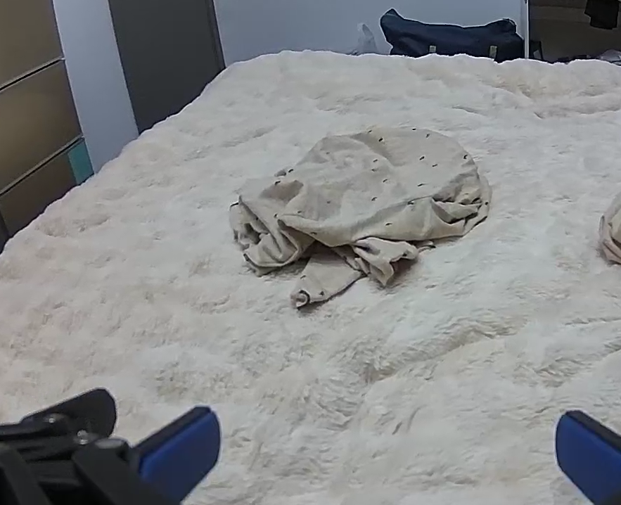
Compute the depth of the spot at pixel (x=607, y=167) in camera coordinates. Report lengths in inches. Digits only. 29.8
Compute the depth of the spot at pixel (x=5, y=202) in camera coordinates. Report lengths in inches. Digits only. 49.0
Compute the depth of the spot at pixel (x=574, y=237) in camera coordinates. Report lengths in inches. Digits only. 24.5
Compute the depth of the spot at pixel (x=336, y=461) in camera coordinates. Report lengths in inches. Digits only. 16.9
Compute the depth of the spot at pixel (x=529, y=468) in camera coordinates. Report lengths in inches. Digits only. 14.4
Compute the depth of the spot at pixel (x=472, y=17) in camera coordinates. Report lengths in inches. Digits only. 88.6
